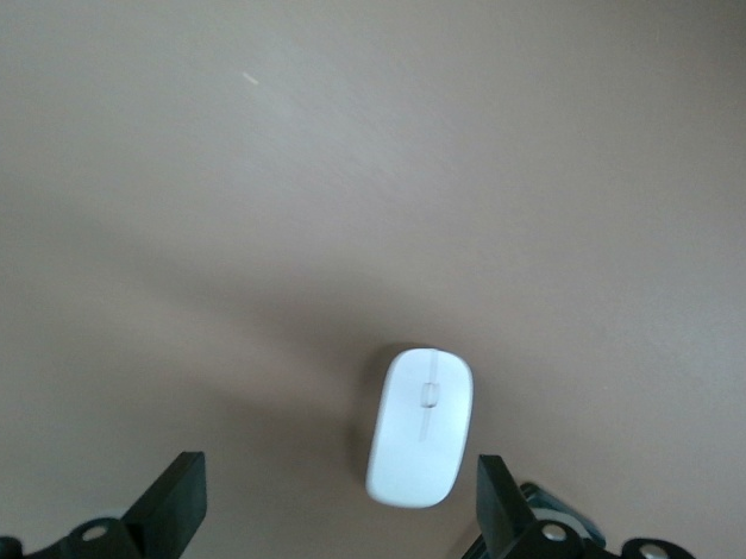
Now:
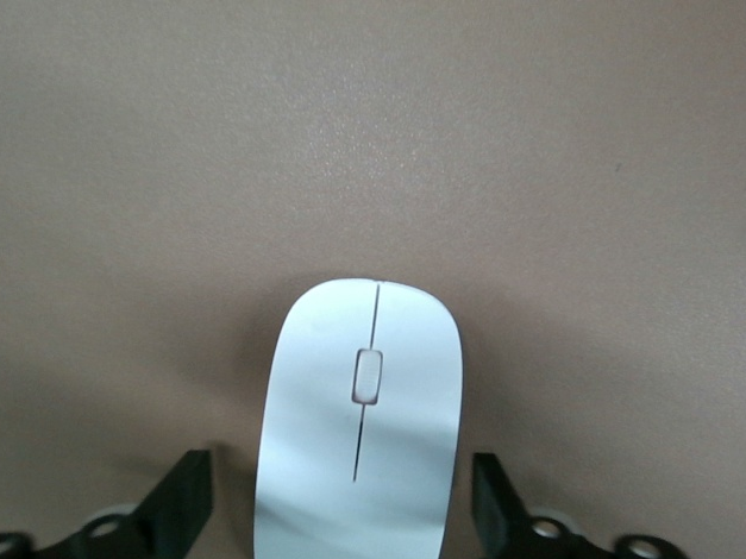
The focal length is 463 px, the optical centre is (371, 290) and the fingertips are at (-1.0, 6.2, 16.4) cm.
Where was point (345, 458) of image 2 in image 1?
[416, 431]
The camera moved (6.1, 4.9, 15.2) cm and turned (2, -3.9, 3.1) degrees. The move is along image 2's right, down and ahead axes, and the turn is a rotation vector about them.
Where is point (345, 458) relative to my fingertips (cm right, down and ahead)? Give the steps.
Match in image 1: (416, 431)
Lens distortion: small
Without the rotation = (416, 431) rotated by (-2, 3.9, -3.1) degrees = (457, 447)
Parallax in x = 457 − 345 = 112 px
Pixels from centre = 457 − 371 = 86 px
Depth = (focal length × move right − pixels from centre × move ahead) ÷ parallax = (463 × 6.1 − 86 × 15.2) ÷ 112 = (2824.3 − 1307.2) ÷ 112 = 1517.1 ÷ 112 = 13.5 cm
Right of the camera = (x − centre x) × depth ÷ focal length = (345 − 371) × 13.5 ÷ 463 = -0.8 cm
Down from the camera = (y − centre y) × depth ÷ focal length = (458 − 290) × 13.5 ÷ 463 = 4.9 cm
From the fingertips = (right, down, depth) − fingertips = (-0.8, 4.9, 13.5) − (-1.0, 6.2, 16.4) = (0.2, -1.3, -2.9) cm
Between the fingers? maybe
